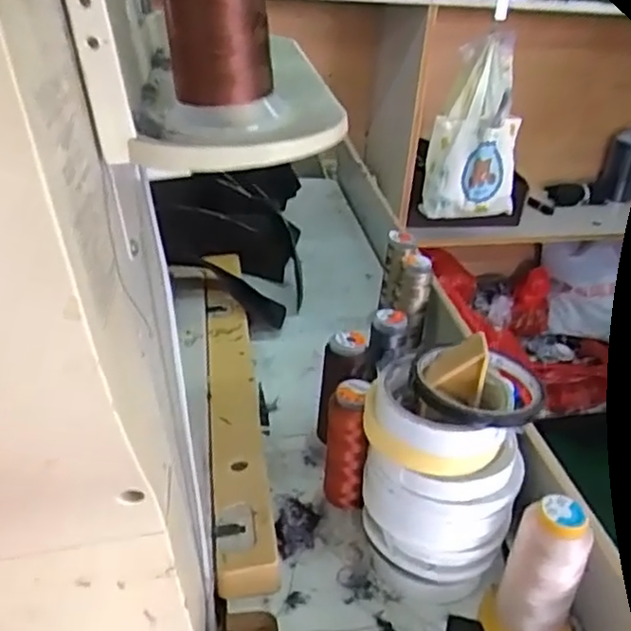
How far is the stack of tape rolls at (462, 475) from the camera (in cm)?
48.5
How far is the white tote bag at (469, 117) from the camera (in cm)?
140.5
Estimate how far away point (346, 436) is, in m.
0.522
